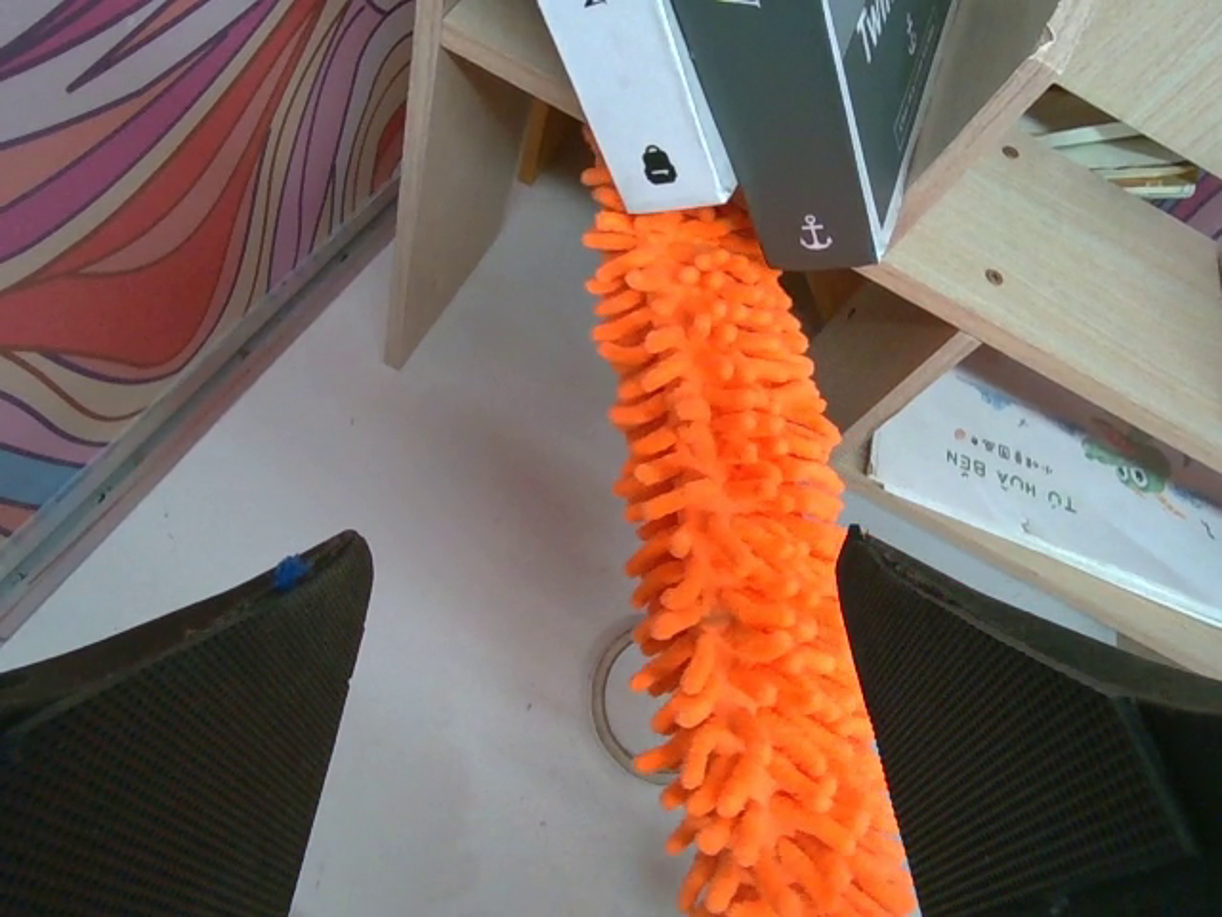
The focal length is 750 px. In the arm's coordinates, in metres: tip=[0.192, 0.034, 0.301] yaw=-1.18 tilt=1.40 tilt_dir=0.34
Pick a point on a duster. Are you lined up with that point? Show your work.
Duster: pixel (736, 518)
Spot straight below the gripper: (439, 755)
Offset right in the picture: about 0.068 m
Offset up in the picture: about 0.048 m
Picture right, in the arm's axes = (cos(yaw), sin(yaw)) = (cos(-1.18), sin(-1.18)) = (0.381, -0.925)
Picture up, in the arm's axes = (-sin(yaw), cos(yaw)) = (0.925, 0.381)
Move = offset right * picture right + offset up * picture up = 0.068 * (0.381, -0.925) + 0.048 * (0.925, 0.381) = (0.070, -0.045) m
Target = tip + move = (0.192, 0.034) + (0.070, -0.045) = (0.262, -0.011) m
Distance to move = sqrt(0.070^2 + (-0.045)^2) = 0.083 m
Lined up (within 0.02 m)? 0.083 >= 0.02, so no
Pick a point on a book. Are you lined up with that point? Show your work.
Book: pixel (802, 98)
Spot straight below the gripper: (439, 755)
Offset right in the picture: about 0.054 m
Offset up in the picture: about 0.140 m
Picture right, in the arm's axes = (cos(yaw), sin(yaw)) = (cos(-1.18), sin(-1.18)) = (0.381, -0.925)
Picture up, in the arm's axes = (-sin(yaw), cos(yaw)) = (0.925, 0.381)
Move = offset right * picture right + offset up * picture up = 0.054 * (0.381, -0.925) + 0.140 * (0.925, 0.381) = (0.150, 0.003) m
Target = tip + move = (0.192, 0.034) + (0.150, 0.003) = (0.342, 0.037) m
Distance to move = sqrt(0.150^2 + 0.003^2) = 0.150 m
Lined up (within 0.02 m)? 0.150 >= 0.02, so no
